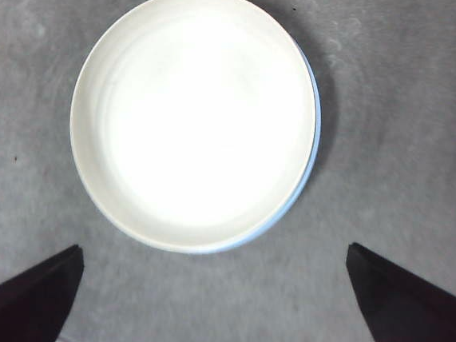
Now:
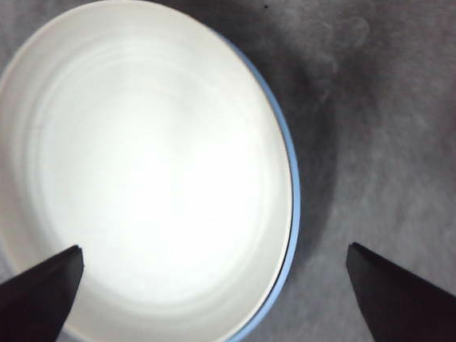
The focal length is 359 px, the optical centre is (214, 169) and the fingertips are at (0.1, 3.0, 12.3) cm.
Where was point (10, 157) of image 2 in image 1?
[89, 107]
